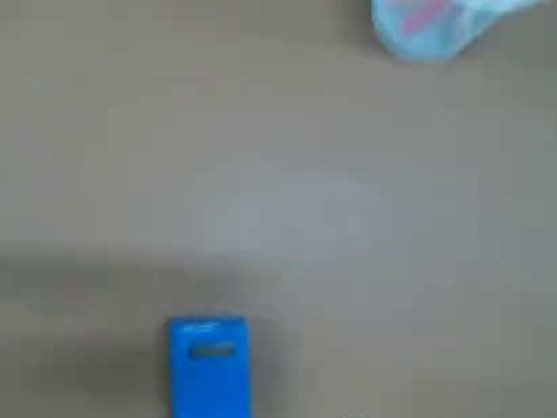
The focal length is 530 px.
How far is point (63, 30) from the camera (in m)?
0.383
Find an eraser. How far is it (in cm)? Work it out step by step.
Pixel: (213, 395)
Endpoints: (171, 401), (252, 397)
Size in pixels = sqrt((252 - 171)**2 + (401 - 397)**2) = 81 px
Physical size ~ 5.4 cm
Depth = focal length * physical size / size in pixels = 530 * 5.4 / 81 = 35.3 cm
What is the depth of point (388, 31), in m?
0.382
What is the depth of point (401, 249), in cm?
38.7
